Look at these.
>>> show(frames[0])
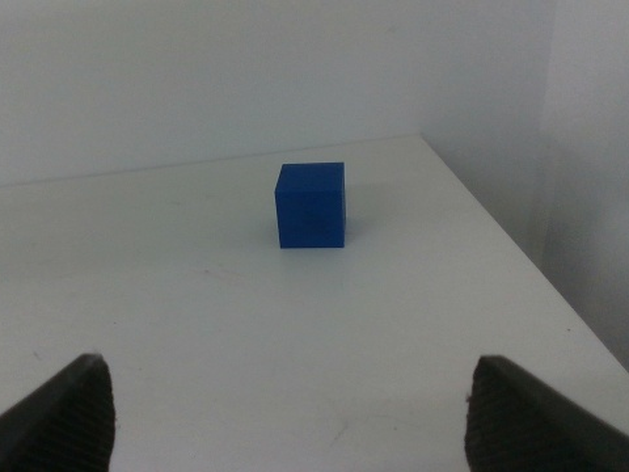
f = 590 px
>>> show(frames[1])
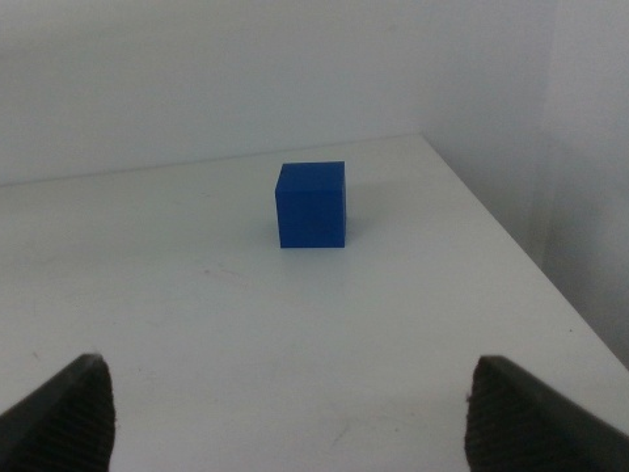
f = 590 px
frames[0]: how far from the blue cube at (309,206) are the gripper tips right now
Approximately 320 millimeters
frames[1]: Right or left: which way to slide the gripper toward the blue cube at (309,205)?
Right
